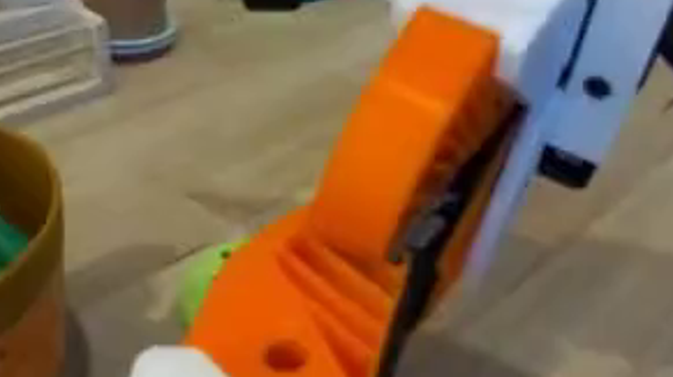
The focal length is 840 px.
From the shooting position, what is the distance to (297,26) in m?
0.683

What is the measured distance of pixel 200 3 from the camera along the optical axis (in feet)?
2.311

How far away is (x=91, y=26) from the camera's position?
54.1 cm

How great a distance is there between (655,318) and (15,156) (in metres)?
0.318

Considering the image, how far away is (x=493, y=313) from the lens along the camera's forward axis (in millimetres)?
422

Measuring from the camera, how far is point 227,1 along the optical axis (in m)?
0.714

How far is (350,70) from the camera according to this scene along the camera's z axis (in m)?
0.631

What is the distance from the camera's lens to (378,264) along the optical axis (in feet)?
0.503

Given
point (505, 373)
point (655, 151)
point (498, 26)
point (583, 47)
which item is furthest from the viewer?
point (655, 151)

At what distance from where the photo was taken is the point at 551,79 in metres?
0.227

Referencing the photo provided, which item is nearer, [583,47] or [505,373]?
[583,47]

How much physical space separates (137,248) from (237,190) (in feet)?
0.246

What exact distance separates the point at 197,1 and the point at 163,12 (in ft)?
0.293

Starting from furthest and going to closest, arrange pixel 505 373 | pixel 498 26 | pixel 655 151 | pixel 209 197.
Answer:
pixel 655 151 > pixel 209 197 > pixel 505 373 > pixel 498 26

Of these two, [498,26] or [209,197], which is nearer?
[498,26]

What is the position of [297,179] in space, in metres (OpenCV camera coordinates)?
(-0.023, -0.005, 0.507)

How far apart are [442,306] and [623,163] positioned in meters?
0.205

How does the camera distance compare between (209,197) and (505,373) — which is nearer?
(505,373)

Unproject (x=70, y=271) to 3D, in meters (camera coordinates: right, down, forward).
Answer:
(-0.132, 0.042, 0.421)

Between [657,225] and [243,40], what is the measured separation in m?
0.334

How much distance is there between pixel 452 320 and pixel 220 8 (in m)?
0.386

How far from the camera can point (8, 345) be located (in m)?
0.288

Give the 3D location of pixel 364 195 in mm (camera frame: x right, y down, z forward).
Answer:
(5, 1, 152)
